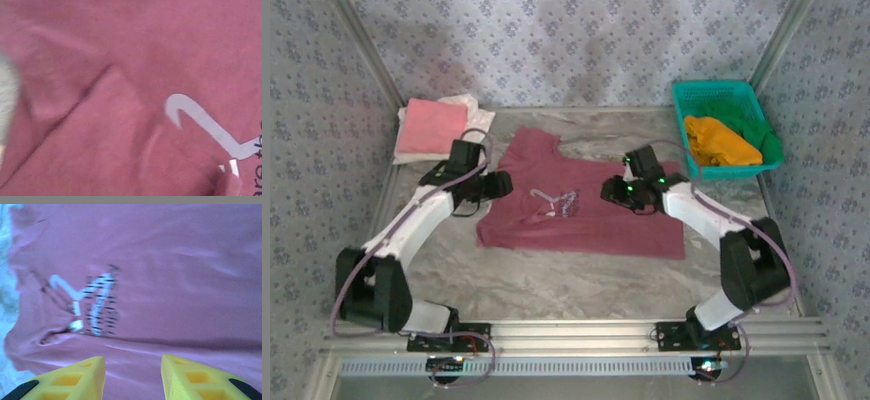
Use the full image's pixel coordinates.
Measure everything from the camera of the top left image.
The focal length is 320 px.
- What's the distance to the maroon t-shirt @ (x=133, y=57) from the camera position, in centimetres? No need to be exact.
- 24 centimetres
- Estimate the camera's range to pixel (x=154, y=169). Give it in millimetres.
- 232 millimetres
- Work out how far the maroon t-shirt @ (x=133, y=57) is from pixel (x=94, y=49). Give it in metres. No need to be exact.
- 0.03 metres
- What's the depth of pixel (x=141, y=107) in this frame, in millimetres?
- 237 millimetres
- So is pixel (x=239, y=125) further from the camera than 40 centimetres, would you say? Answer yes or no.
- no
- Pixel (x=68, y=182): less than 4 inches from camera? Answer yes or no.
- no
